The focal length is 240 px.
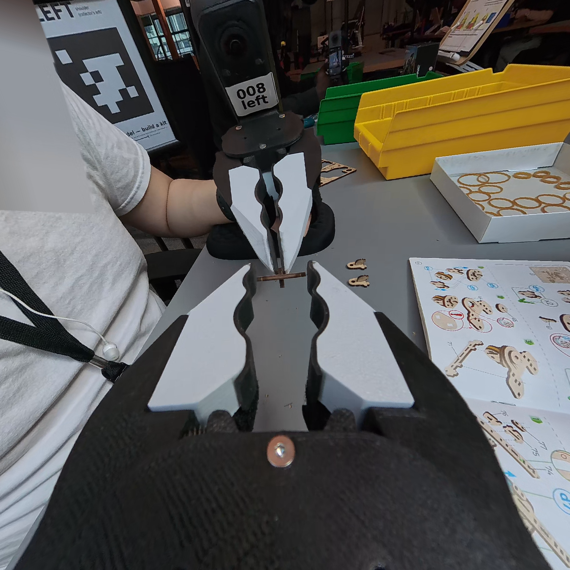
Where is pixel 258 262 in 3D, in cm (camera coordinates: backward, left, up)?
(-31.5, 3.5, 3.0)

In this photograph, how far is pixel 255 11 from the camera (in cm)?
14.6

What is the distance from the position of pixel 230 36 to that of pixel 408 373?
219 mm

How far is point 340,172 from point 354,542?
20.58 inches

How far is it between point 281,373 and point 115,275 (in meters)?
0.214

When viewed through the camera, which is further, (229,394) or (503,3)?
(503,3)

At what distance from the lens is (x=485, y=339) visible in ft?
0.589

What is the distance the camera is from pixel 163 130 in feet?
2.114

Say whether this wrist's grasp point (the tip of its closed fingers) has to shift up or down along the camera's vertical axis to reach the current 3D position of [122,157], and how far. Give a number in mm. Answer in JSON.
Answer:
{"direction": "up", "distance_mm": 152}

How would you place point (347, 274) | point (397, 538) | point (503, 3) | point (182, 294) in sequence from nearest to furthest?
point (397, 538) < point (347, 274) < point (182, 294) < point (503, 3)

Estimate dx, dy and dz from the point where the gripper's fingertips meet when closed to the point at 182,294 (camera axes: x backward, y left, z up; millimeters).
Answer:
(-140, 124, -24)

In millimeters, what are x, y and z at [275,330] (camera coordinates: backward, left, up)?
(-231, 9, -44)

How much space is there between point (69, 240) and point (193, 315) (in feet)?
0.721

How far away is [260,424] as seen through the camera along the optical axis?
17.5cm

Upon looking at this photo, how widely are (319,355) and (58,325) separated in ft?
0.787

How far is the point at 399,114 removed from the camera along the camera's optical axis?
340mm

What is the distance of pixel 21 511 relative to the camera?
0.194 meters

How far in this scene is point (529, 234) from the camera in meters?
0.255

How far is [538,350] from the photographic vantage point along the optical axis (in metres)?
0.168

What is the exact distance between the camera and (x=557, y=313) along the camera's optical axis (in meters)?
0.187

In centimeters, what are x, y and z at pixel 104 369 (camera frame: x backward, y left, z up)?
(-22.7, 17.2, -8.0)

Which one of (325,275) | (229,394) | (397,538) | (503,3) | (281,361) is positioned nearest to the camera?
(397,538)

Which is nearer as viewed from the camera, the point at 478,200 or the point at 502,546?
the point at 502,546

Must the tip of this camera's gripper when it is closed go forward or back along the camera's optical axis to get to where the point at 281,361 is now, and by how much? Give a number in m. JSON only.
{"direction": "forward", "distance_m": 0.054}

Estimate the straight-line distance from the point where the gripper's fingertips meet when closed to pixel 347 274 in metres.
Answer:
0.138

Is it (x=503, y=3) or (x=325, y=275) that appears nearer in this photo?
(x=325, y=275)

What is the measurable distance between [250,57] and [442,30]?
5192mm
